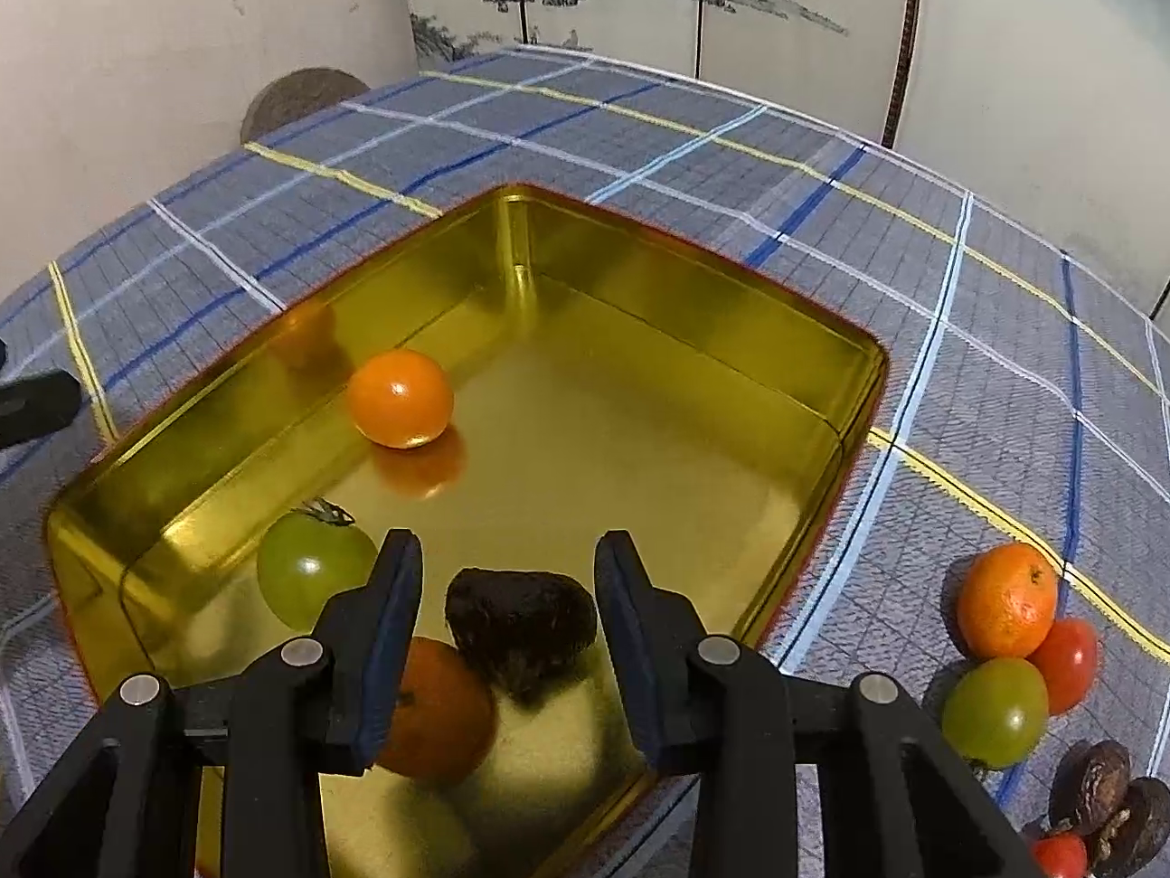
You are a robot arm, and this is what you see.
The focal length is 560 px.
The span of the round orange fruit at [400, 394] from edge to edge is 3.6 centimeters.
